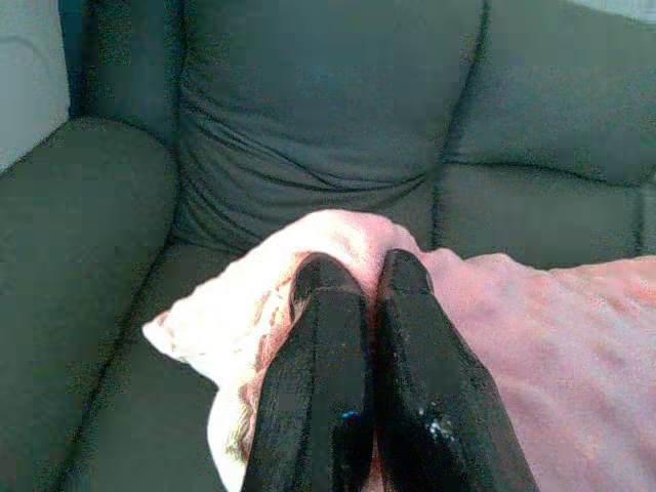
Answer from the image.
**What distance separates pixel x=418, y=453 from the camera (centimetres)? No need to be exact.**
6 centimeters

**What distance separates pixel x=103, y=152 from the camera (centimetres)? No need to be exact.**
61 centimeters

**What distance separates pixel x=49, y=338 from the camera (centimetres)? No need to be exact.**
36 centimeters

